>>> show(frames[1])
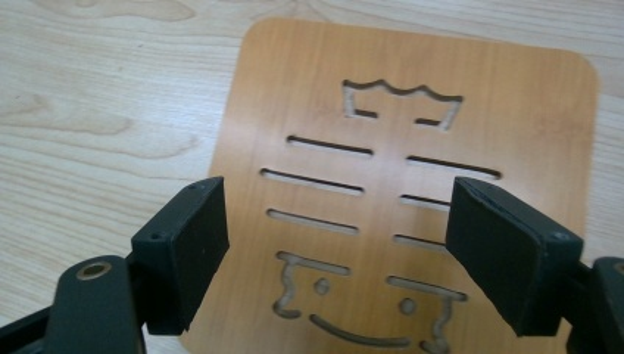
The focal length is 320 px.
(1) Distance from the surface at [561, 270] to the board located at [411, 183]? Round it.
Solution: 6cm
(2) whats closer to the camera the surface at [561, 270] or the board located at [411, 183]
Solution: the surface at [561, 270]
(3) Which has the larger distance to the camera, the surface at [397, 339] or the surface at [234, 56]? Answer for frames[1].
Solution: the surface at [234, 56]
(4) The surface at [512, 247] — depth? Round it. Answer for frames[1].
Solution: 7cm
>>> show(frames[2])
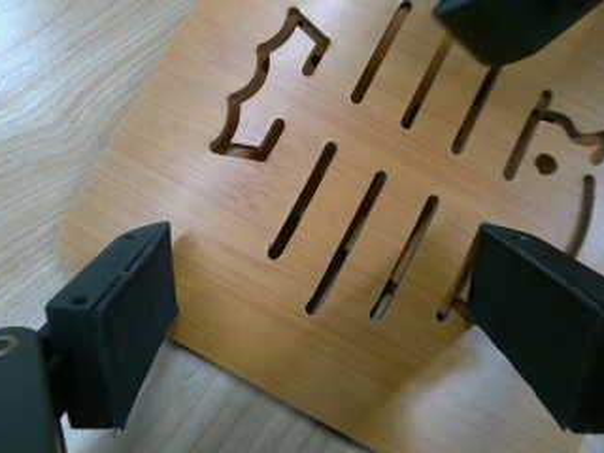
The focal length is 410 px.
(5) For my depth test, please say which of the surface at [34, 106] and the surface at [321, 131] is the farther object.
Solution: the surface at [34, 106]
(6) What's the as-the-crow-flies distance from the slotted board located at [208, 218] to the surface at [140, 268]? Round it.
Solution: 3cm
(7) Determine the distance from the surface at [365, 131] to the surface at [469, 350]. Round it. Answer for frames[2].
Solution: 6cm
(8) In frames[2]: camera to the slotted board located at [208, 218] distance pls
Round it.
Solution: 10cm
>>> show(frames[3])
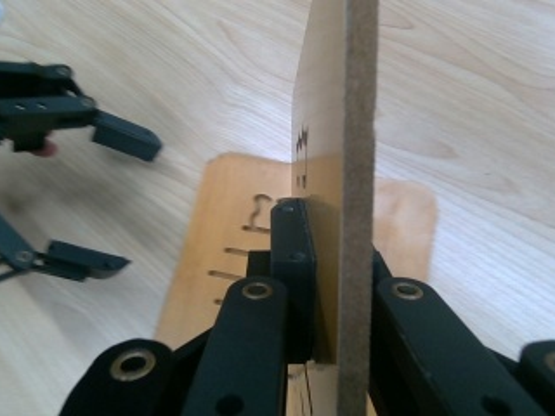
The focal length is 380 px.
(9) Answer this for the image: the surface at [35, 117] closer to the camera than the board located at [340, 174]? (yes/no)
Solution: no
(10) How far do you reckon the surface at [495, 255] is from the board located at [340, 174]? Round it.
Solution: 17cm
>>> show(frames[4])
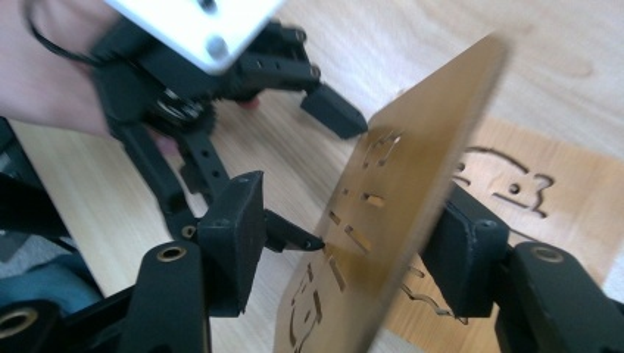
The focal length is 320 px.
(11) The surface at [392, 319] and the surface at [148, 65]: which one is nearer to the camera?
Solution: the surface at [148, 65]
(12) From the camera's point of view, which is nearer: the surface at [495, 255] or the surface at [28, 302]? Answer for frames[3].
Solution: the surface at [495, 255]
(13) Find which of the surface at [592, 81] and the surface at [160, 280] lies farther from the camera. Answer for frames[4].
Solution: the surface at [592, 81]
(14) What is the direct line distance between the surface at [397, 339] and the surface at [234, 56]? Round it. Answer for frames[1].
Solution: 13cm
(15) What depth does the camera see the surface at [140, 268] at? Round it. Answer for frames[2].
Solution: 7cm
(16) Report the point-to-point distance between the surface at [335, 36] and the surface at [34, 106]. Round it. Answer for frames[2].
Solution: 9cm
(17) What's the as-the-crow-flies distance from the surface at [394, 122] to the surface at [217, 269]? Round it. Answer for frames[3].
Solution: 14cm
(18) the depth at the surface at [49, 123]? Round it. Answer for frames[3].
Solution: 21cm
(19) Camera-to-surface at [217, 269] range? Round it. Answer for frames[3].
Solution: 22cm
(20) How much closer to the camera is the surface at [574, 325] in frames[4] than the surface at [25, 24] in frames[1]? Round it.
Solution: 11cm
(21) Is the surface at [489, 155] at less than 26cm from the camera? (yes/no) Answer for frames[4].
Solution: yes
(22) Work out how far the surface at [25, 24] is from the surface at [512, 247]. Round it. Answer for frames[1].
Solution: 23cm
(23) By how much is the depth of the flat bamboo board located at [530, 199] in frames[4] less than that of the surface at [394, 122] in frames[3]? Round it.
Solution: 5cm
